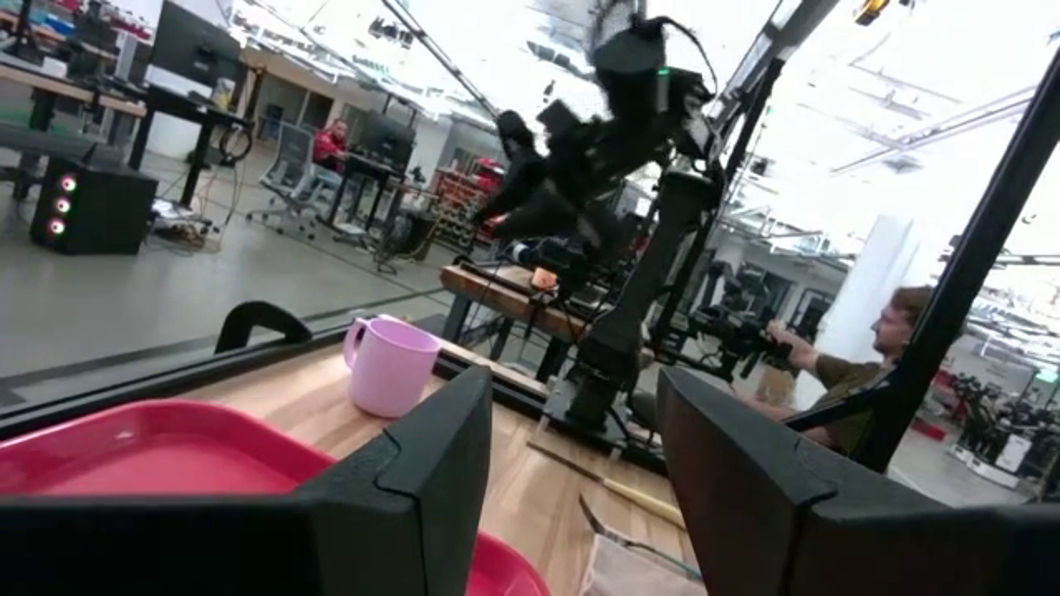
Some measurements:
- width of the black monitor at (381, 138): 52.3 centimeters.
